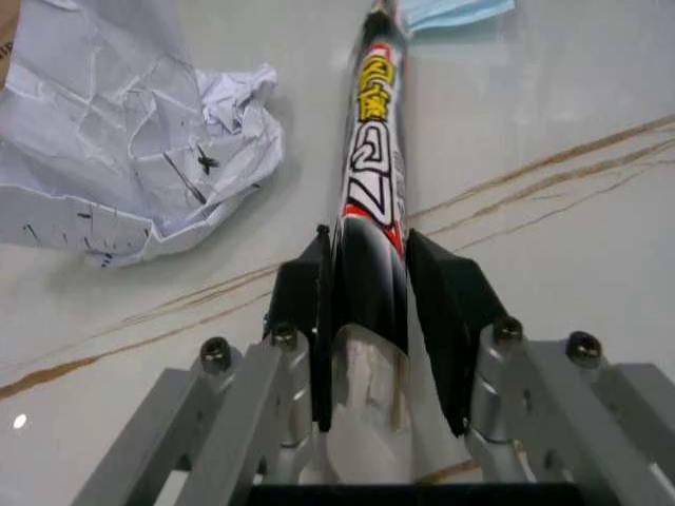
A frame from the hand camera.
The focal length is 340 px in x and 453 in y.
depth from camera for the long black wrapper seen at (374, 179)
Measured from the camera, the long black wrapper seen at (374, 179) is 0.142m away.
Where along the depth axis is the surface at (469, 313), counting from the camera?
The image puts the surface at (469, 313) at a depth of 0.096m.
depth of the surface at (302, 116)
Looking through the camera, the surface at (302, 116) is about 0.187m away.
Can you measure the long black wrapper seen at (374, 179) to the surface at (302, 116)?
The estimated distance from the surface at (302, 116) to the long black wrapper seen at (374, 179) is 0.066m.
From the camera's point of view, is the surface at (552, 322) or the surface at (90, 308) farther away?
Between the surface at (552, 322) and the surface at (90, 308), the one that lies farther from the camera is the surface at (90, 308).
